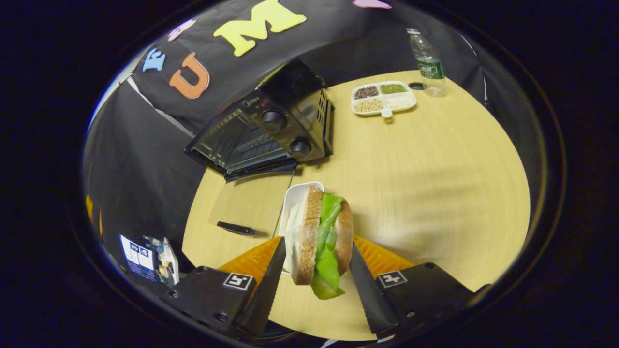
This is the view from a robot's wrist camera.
What's the range from the camera to the oven at x=275, y=127? Answer in mm.
205
Which one is deeper in the image, the white tray at x=296, y=193 or the surface at x=312, y=234?
white tray at x=296, y=193
What is the true 3D distance from the surface at x=395, y=75 to the oven at x=275, y=127? Answer in mm.
414
What's the distance from my viewpoint to the surface at x=392, y=76? Answer in mm.
313
Give me the depth of the surface at x=395, y=75. Answer in mm.
309
